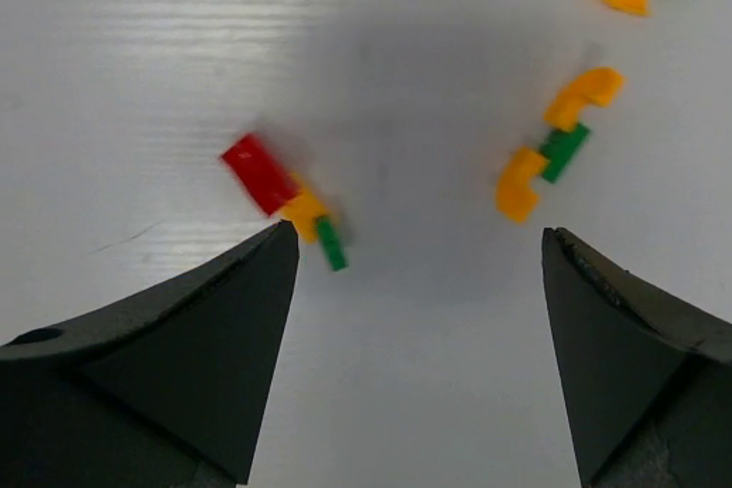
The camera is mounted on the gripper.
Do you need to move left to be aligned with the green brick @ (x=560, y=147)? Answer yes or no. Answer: No
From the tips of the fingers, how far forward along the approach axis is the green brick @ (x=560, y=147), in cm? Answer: 9.3 cm
